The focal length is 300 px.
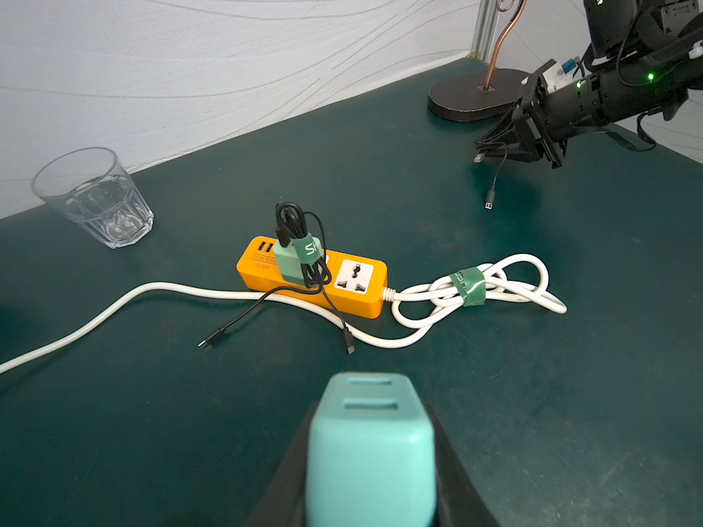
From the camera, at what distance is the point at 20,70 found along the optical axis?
0.34m

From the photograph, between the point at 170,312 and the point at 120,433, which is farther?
the point at 170,312

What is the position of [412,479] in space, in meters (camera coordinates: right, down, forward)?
(0.013, 0.044, 0.065)

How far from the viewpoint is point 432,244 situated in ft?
1.16

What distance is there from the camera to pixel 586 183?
1.278 ft

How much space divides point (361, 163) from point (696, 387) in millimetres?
427

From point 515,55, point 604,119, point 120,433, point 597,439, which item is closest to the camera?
point 597,439

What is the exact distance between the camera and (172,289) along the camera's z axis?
0.34m

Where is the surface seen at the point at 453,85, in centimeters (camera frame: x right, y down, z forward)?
(19.0, -31.1, 53.4)

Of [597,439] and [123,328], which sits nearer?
[597,439]

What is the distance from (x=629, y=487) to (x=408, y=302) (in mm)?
212

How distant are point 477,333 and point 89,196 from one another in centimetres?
42.1

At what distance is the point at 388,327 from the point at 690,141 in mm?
569

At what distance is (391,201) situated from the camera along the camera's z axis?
0.40 metres

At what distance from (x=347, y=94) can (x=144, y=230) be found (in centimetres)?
42.1

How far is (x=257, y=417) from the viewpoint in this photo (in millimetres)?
266

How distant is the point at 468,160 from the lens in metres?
0.44

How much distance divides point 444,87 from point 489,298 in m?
0.41

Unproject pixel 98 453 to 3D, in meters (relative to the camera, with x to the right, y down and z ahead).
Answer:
(-0.209, 0.148, 0.263)

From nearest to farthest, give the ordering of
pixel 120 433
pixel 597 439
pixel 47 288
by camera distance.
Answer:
pixel 597 439 → pixel 120 433 → pixel 47 288

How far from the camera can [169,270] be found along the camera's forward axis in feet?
1.20

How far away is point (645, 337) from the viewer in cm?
27.0

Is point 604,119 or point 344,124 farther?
point 344,124
